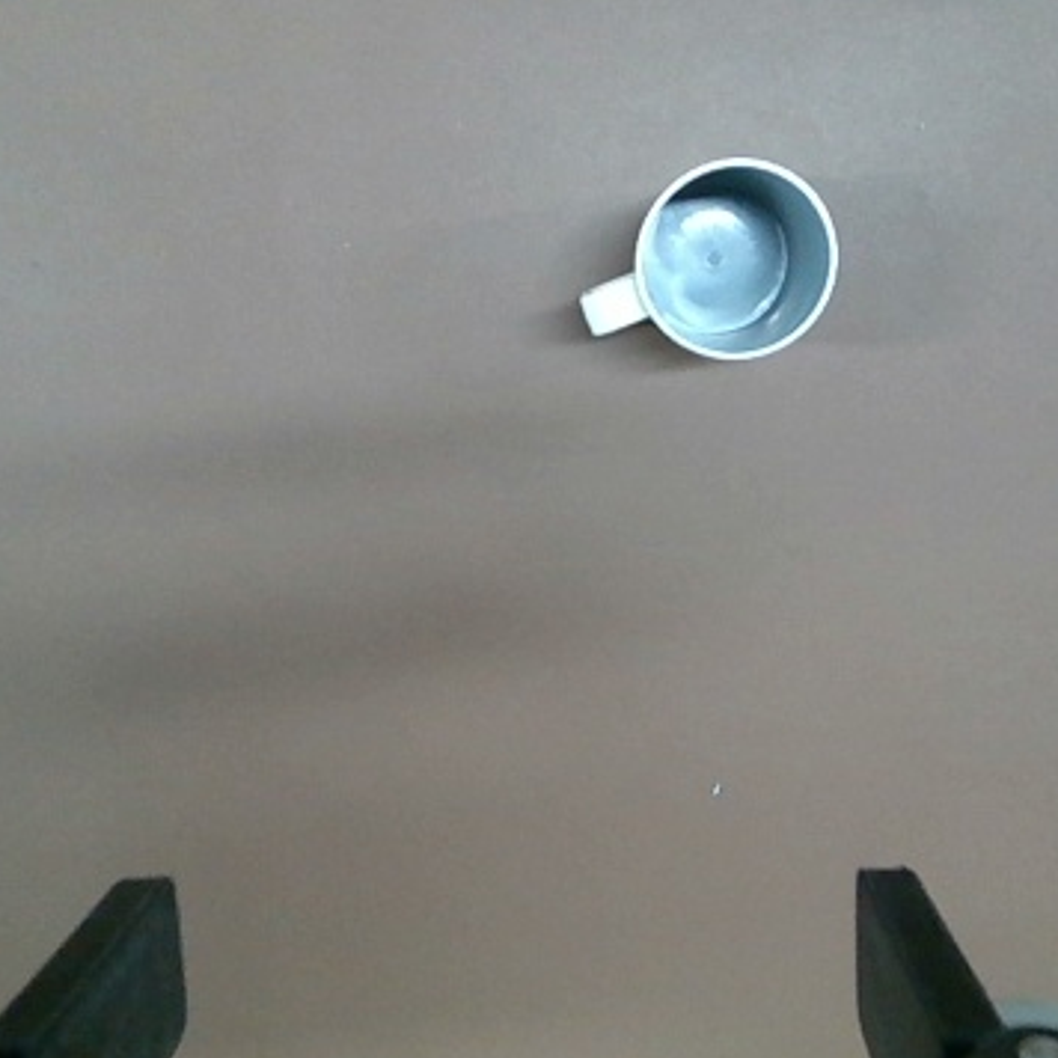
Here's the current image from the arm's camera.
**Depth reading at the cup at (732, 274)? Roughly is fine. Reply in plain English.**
I'd estimate 22 in.

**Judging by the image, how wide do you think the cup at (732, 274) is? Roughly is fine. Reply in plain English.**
Just about 4 in.

